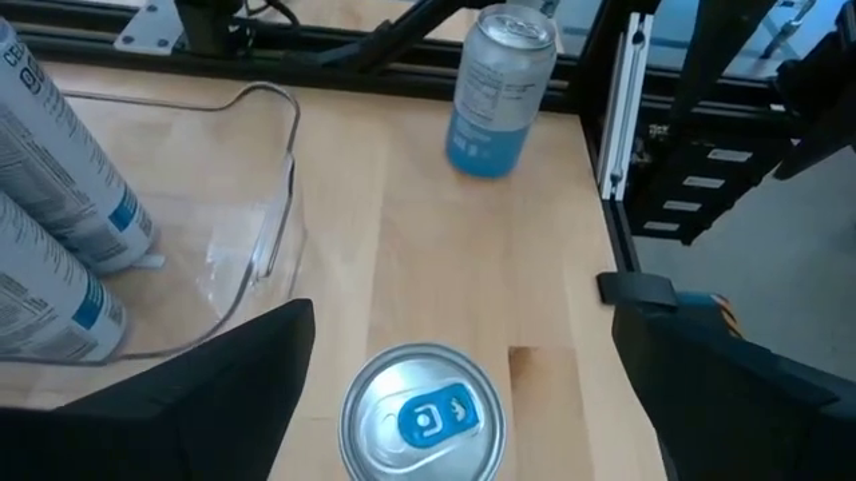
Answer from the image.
From the fingertips, the distance to the blue-marked can at pixel (510,44) comes to 22.9 cm.
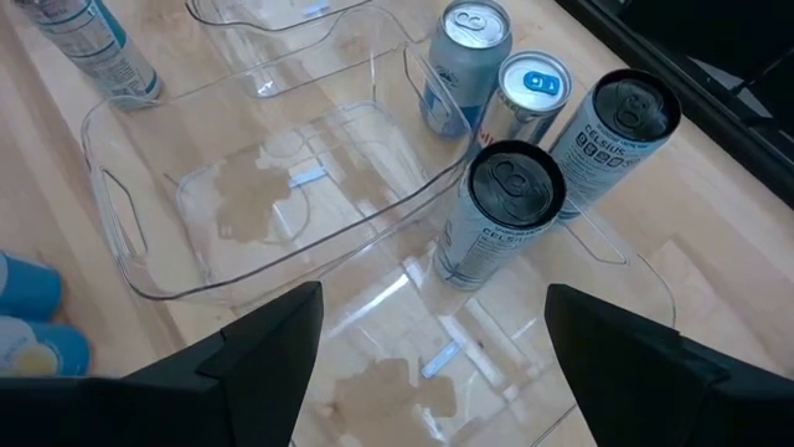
From the fingertips, the distance to the blue soda can at pixel (473,37) comes to 25.8 cm.
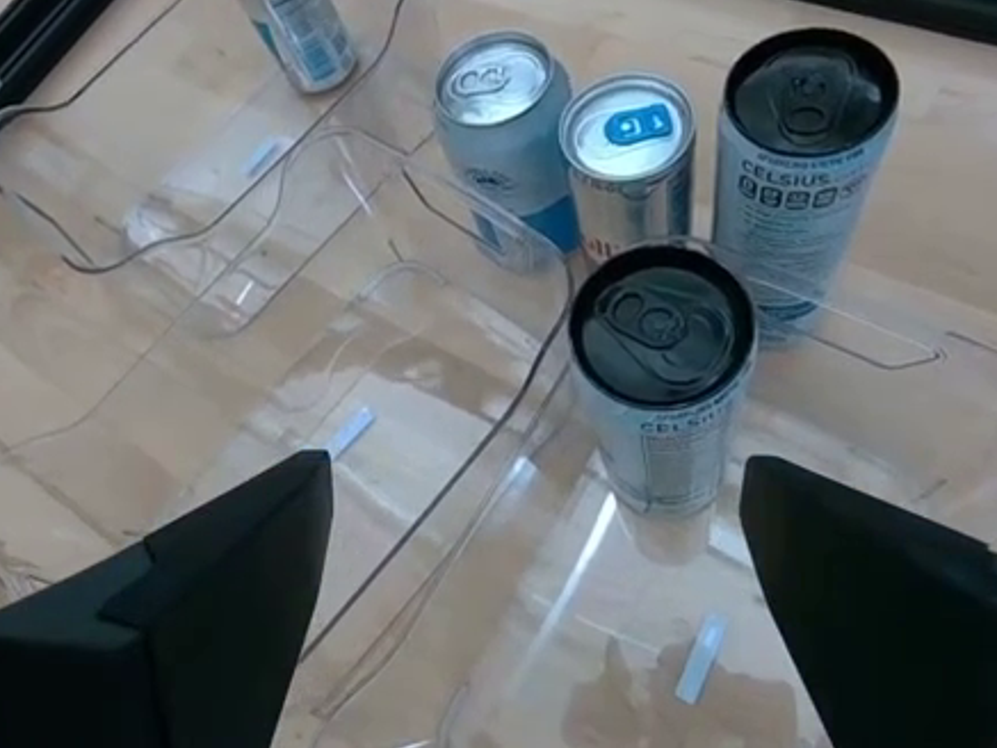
From the fingertips, the distance to the black-topped can at pixel (662,320) comes to 12.9 cm.
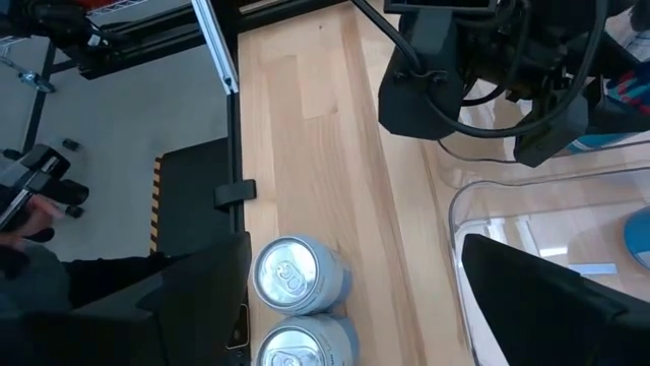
From the fingertips, the distance to the plain silver-topped can at pixel (303,275) comes to 15.4 cm.
